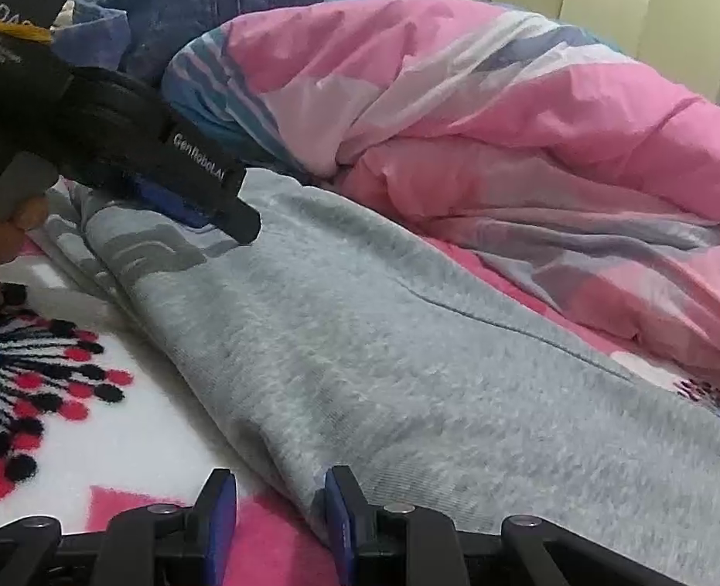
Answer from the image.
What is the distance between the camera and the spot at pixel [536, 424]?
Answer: 0.217 meters
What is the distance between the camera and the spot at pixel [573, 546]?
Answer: 0.080 meters
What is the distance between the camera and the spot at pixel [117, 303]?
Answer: 0.232 meters
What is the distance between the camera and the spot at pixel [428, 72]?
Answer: 0.542 meters
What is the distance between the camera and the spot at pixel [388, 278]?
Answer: 0.334 meters
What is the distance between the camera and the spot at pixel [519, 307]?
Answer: 0.339 meters
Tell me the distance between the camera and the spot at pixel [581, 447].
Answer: 0.212 meters
